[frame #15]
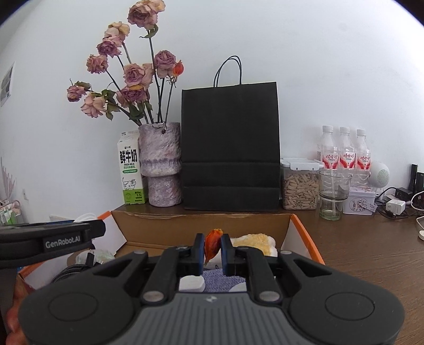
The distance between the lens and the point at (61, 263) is 19.0 cm.
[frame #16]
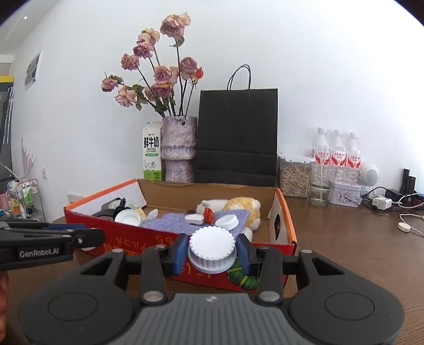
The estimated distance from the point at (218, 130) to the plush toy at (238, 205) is 37.0 cm.
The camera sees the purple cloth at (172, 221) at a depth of 29.0 cm.
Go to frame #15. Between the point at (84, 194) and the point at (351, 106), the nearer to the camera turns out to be the point at (351, 106).
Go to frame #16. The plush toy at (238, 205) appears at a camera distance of 28.9 cm.
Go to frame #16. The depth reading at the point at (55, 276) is 18.0 cm.
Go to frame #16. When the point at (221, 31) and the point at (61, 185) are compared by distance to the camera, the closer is the point at (221, 31).
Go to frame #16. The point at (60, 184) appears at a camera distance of 110.2 cm.
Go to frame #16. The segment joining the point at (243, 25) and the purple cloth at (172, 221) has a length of 75.4 cm.
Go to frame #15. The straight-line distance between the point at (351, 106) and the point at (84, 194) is 111.3 cm.
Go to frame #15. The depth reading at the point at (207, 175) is 51.2 cm.
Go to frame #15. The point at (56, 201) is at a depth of 85.5 cm.
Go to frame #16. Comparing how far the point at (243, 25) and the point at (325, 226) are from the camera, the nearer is the point at (325, 226).
